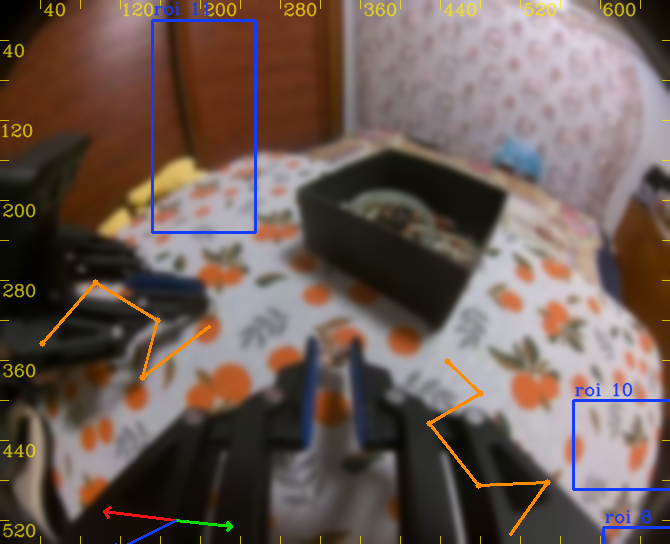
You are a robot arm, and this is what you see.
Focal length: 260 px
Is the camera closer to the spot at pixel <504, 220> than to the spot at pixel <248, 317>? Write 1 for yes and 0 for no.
0
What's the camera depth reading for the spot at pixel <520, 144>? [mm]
1285
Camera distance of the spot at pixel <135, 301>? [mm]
121
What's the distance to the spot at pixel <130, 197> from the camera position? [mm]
458
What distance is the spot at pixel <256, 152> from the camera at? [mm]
946
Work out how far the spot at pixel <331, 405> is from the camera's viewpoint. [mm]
129
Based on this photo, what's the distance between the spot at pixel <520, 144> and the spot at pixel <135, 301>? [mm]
2111
